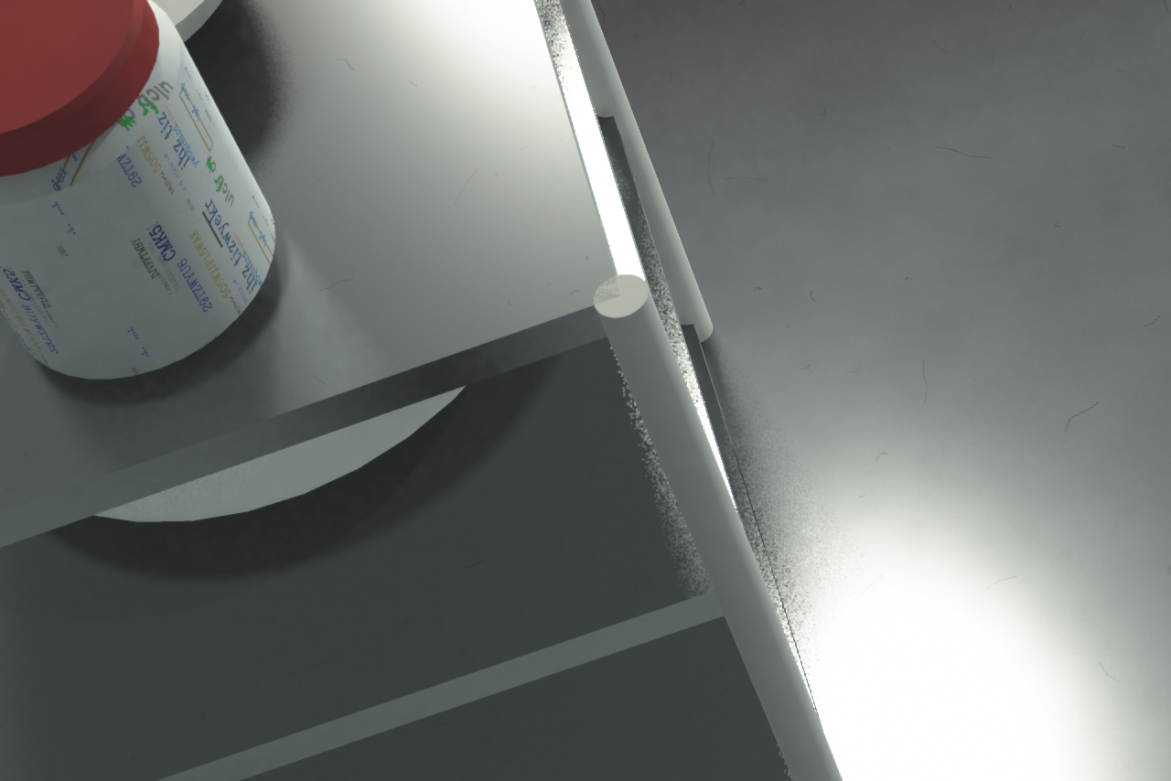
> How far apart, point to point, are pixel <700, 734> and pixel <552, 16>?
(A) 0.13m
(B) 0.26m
B
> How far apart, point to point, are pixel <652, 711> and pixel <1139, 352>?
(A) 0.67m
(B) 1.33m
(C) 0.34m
C
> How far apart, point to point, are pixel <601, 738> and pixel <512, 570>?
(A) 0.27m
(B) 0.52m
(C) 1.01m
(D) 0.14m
D
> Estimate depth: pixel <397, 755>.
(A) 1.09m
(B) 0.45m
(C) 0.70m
A
